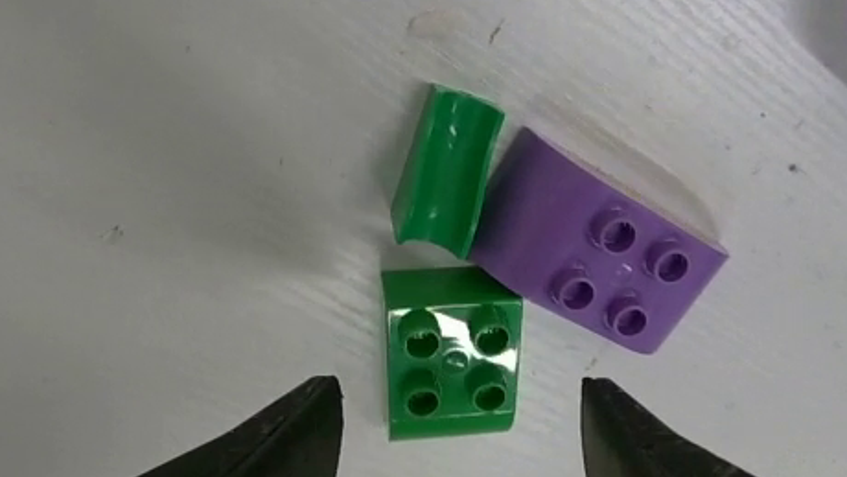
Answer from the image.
Prompt: If the green lego located at 450,356 were mistakenly moved to exactly where the purple lego located at 612,255 is, would it shift to the left or right?
Response: right

Prompt: Trimming the image from the top edge downward, which of the purple lego located at 612,255 or the green lego located at 450,356 stays visible longer?
Response: the green lego

Prompt: To nest the purple lego located at 612,255 onto the green lego located at 450,356, which horizontal direction must the purple lego located at 612,255 move as the camera sees it: right or left?
Response: left

